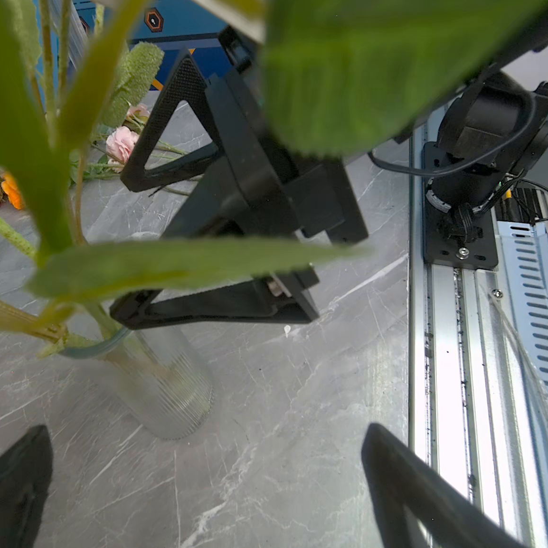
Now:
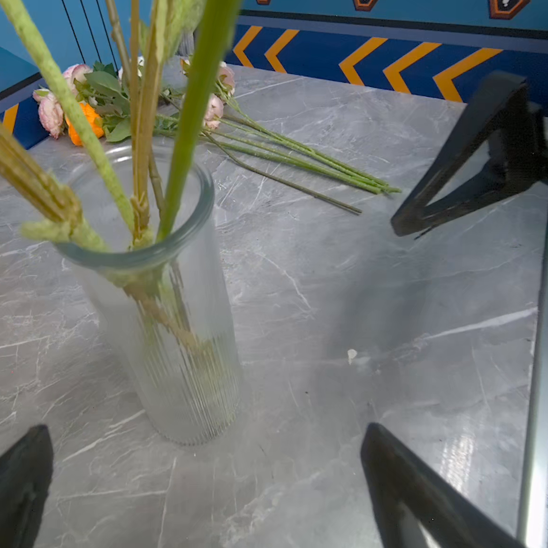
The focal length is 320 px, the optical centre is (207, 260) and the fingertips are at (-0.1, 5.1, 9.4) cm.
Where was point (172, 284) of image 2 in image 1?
[137, 338]
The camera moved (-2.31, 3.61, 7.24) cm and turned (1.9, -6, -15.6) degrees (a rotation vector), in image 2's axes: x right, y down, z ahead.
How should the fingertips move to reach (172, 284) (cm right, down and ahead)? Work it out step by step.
Match in image 1: (137, 338)
Lens distortion: small, but non-square pixels can throw off triangulation
Depth: about 11.9 cm
Right of the camera = (x - centre x) * depth / focal length = (172 - 207) * 11.9 / 320 = -1.3 cm
Down from the camera = (y - centre y) * depth / focal length = (284 - 260) * 11.9 / 320 = 0.9 cm
Offset = (right, down, depth) - fingertips = (-1.3, 0.9, 11.9) - (-0.1, 5.1, 9.4) = (-1.2, -4.2, 2.5) cm
Between the fingers? no
